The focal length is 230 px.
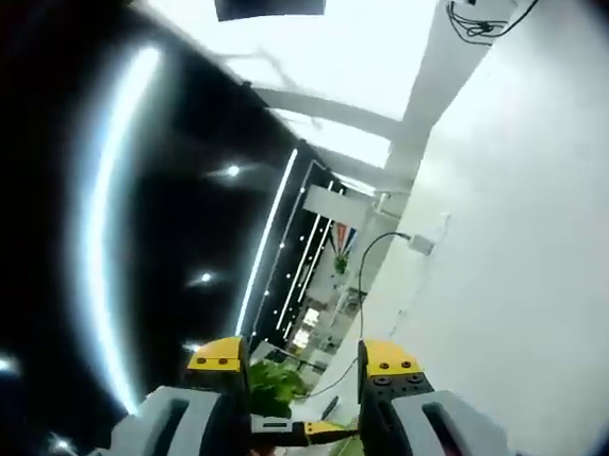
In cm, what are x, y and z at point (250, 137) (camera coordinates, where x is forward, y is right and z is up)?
(304.3, -79.3, 132.4)

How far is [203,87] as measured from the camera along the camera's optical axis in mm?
1960

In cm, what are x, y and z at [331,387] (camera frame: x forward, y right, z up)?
(75.6, 10.5, -66.0)

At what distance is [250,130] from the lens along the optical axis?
2.983m

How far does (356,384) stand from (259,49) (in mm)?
2132

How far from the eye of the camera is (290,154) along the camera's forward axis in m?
4.110

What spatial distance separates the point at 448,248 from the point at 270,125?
3.526m

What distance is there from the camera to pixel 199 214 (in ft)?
8.934

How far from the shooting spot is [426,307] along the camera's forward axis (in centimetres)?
32.8

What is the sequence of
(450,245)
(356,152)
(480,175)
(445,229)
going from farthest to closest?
(356,152)
(445,229)
(450,245)
(480,175)

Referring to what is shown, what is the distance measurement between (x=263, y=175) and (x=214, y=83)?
1.834 meters

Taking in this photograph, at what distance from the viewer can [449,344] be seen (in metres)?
0.203

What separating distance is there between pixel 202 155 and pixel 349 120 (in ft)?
5.821

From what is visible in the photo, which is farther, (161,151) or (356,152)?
(356,152)

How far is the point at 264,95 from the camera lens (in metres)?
2.421

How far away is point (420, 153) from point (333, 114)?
1.107 meters

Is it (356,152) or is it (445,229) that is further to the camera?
(356,152)

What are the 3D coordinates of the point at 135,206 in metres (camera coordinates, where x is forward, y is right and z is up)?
(1.811, -1.718, 0.230)

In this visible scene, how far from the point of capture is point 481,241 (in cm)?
22.8

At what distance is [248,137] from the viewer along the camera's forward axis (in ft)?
9.825

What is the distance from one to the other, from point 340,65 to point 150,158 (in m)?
1.910

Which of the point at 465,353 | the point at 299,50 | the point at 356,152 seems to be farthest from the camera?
the point at 356,152

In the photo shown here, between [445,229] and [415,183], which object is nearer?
[445,229]
